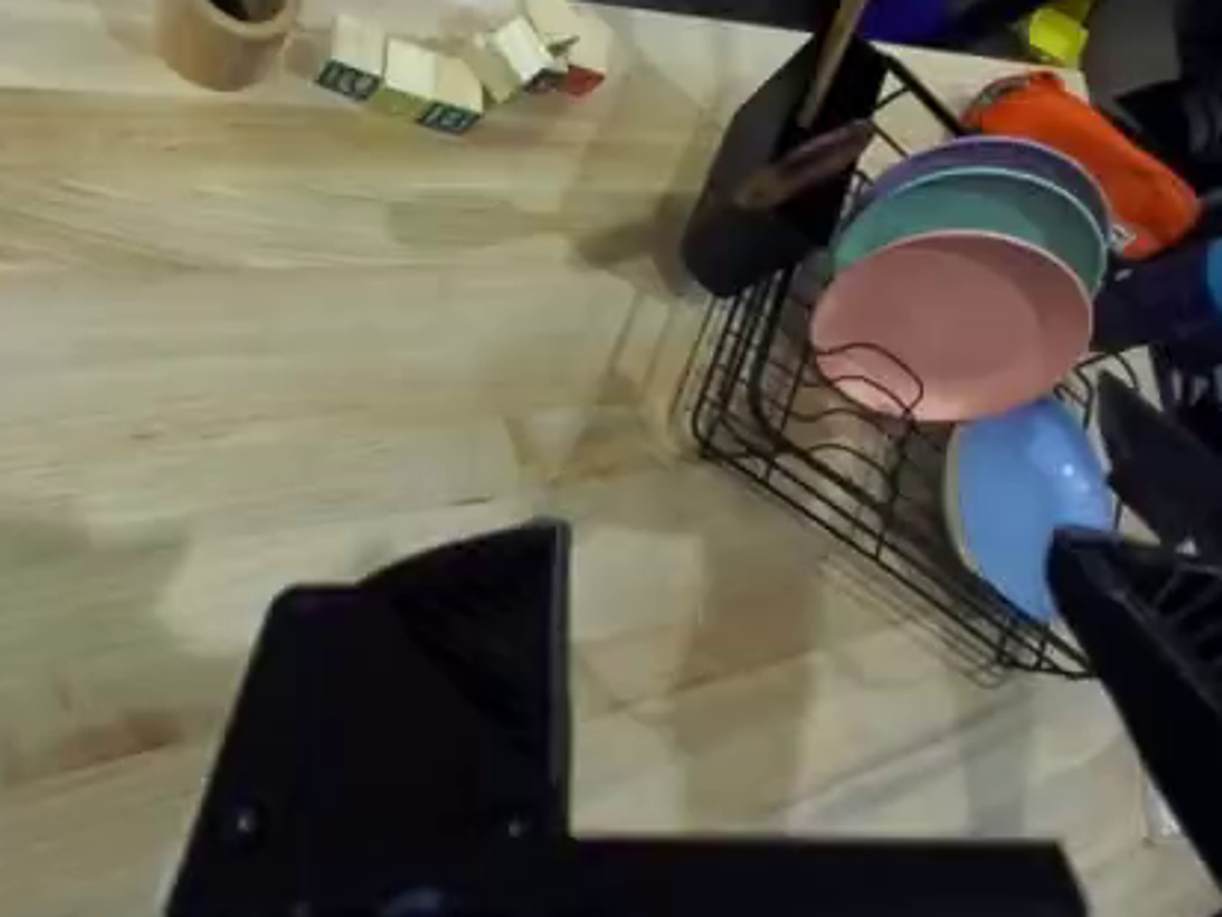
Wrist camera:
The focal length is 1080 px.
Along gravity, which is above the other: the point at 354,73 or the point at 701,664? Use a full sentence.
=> The one that's higher is the point at 354,73.
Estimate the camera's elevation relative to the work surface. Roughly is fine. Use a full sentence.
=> The lens's height over the work surface is 21 inches.
